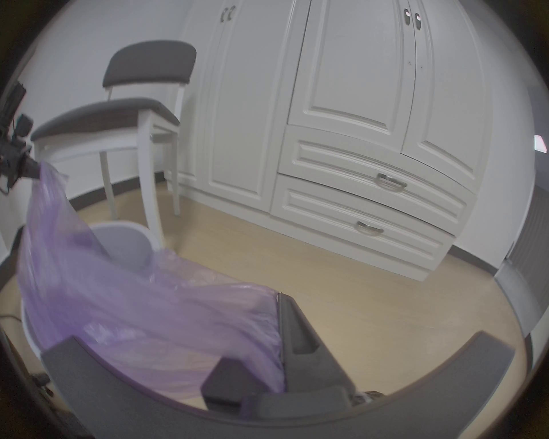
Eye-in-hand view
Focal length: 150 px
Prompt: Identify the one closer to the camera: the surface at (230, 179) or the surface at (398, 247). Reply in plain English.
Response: Of the two, the surface at (230, 179) and the surface at (398, 247), the one nearest the camera is the surface at (398, 247).

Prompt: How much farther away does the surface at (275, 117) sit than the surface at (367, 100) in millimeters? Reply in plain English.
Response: The surface at (275, 117) sits deeper in the scene than the surface at (367, 100), by 131 mm.

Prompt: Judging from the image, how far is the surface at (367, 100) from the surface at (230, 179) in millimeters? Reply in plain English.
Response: distance from the surface at (367, 100) to the surface at (230, 179) is roughly 619 mm

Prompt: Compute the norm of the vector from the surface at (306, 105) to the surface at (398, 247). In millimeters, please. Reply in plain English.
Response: Straight-line distance, the surface at (306, 105) to the surface at (398, 247): 628 mm.

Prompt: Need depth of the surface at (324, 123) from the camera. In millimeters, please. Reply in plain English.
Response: The depth at the surface at (324, 123) is 424 mm.

